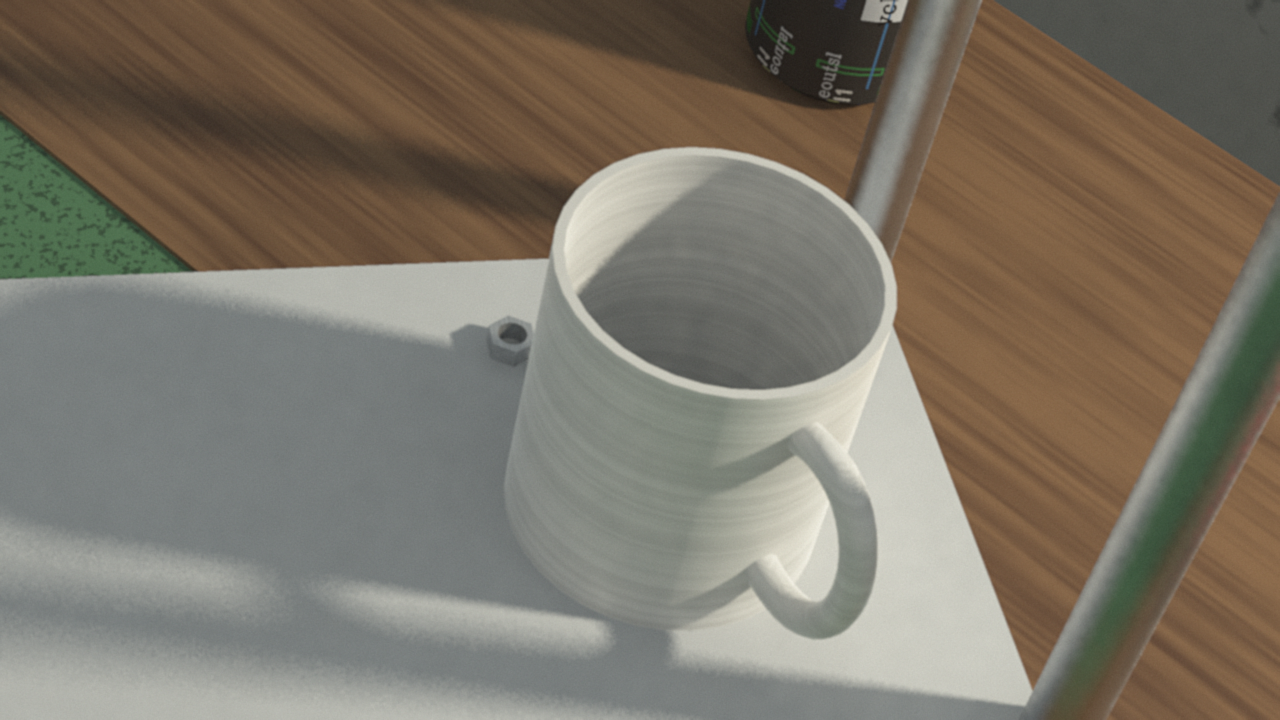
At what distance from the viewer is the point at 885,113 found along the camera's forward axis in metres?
0.740

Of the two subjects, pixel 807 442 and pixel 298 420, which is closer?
pixel 807 442

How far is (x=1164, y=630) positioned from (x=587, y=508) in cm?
18.6

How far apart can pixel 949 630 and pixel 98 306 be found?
26.1 centimetres

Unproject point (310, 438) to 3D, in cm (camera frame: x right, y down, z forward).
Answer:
(-9.3, 2.2, 69.8)

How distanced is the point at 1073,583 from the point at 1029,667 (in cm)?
3.6

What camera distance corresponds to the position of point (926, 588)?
69.9 centimetres

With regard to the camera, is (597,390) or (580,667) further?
(580,667)

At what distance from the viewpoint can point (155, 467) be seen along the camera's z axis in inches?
26.83

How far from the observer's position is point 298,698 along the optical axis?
638 millimetres

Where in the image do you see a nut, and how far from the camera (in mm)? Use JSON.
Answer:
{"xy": [512, 332], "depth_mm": 735}

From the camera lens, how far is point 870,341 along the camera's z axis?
2.127 feet

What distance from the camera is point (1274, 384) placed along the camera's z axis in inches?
21.72

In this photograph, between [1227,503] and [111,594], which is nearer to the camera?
[111,594]

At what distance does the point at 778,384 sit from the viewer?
0.710 meters

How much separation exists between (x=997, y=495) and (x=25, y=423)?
0.285m

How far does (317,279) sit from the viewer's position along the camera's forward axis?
740 millimetres

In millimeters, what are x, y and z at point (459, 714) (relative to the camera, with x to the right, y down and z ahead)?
(-47, 92, 644)
